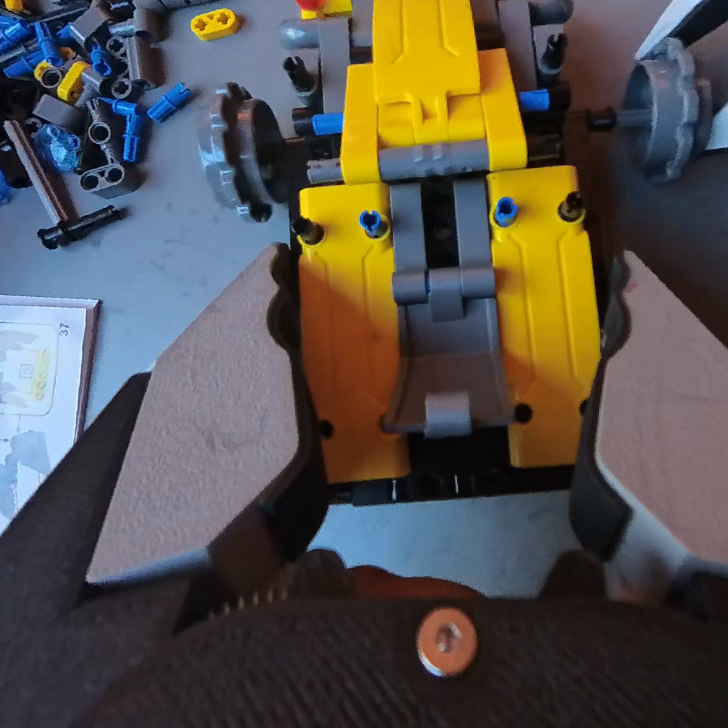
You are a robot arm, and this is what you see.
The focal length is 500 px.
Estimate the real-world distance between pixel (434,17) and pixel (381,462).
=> 109mm.
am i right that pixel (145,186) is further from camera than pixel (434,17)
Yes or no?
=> Yes.
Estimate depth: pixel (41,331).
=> 184mm.
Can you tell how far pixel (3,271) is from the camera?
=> 190mm.
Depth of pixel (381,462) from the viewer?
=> 123mm.
